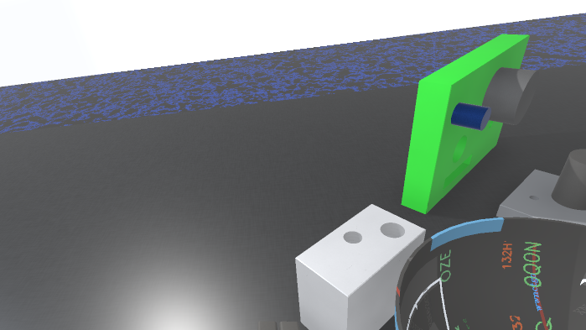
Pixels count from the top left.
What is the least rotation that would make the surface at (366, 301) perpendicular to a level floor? Roughly 0 deg
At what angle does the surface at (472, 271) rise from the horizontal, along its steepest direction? Roughly 64 deg
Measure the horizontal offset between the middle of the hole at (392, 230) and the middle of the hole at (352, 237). Roughly 3 cm
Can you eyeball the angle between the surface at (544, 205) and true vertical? Roughly 90 deg
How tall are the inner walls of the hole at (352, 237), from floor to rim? Roughly 1 cm
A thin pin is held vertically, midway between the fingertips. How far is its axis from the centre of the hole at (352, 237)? Roughly 10 cm
